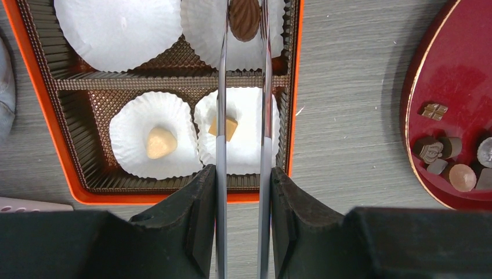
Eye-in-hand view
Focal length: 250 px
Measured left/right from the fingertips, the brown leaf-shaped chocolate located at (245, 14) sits 0.2 cm right.
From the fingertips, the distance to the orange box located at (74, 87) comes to 15.6 cm.
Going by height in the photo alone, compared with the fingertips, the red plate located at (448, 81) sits higher.
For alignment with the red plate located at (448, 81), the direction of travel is right.
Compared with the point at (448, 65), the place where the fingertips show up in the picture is lower.
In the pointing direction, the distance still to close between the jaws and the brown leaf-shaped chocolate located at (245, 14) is 13.5 cm.
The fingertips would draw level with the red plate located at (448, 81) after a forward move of 12.1 cm.
